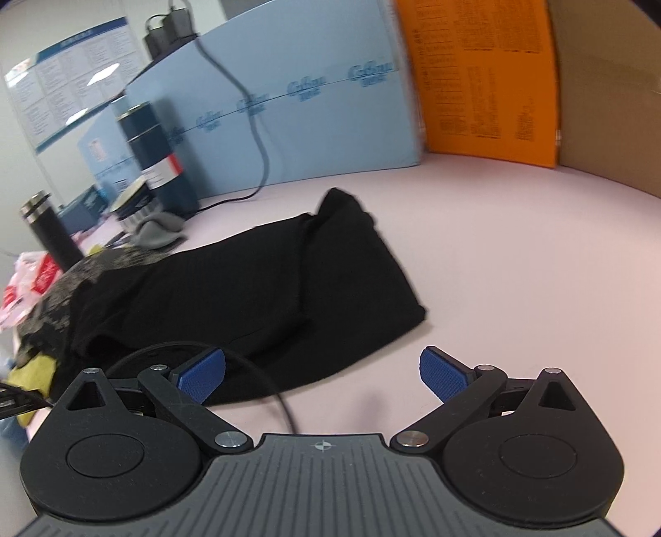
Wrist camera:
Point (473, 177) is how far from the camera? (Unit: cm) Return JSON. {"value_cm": 34.3}
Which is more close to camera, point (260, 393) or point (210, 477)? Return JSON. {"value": "point (210, 477)"}
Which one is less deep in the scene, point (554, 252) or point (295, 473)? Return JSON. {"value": "point (295, 473)"}
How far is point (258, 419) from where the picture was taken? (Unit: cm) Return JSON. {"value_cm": 19.1}
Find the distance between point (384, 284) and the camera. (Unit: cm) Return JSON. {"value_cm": 22.0}
